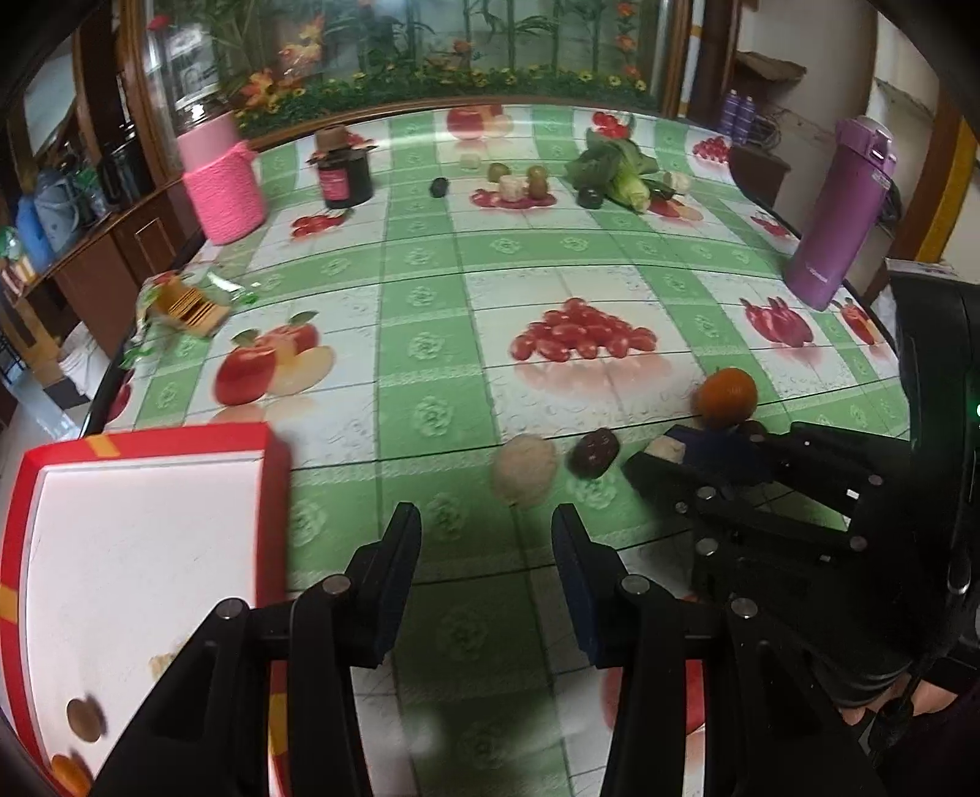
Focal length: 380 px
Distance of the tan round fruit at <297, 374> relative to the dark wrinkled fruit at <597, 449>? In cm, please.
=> Approx. 16.9 centimeters.
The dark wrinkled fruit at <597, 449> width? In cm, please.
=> Approx. 1.8 centimeters.
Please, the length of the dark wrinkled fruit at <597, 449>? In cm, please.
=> Approx. 2.6 centimeters.
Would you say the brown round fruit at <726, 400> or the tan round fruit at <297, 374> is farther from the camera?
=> The tan round fruit.
